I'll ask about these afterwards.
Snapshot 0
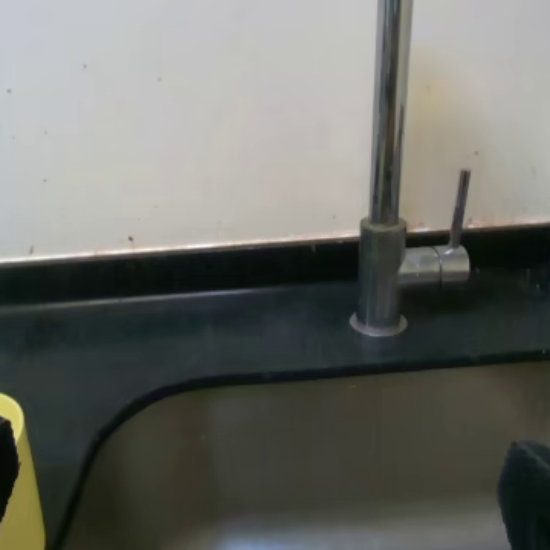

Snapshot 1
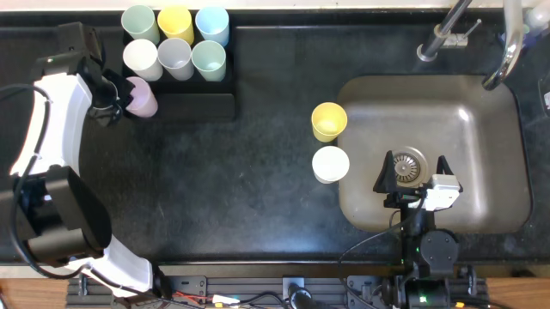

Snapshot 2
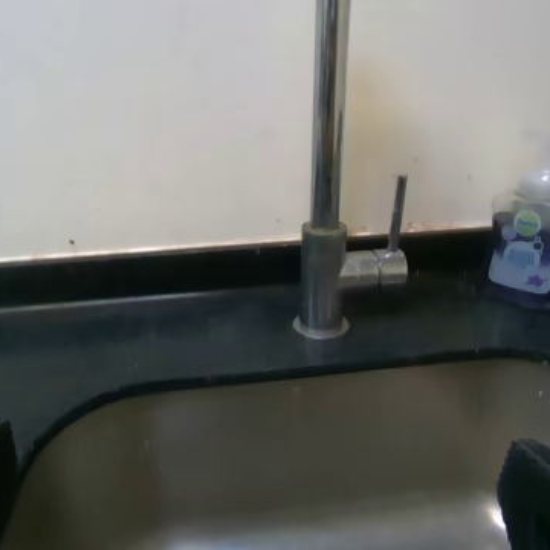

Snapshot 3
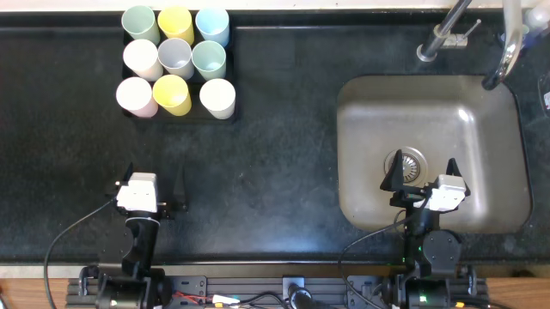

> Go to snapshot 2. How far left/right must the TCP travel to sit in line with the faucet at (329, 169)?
50 mm to the right.
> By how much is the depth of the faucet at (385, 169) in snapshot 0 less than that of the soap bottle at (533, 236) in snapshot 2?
75 mm.
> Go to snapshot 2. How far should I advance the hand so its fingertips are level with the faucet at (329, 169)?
314 mm.
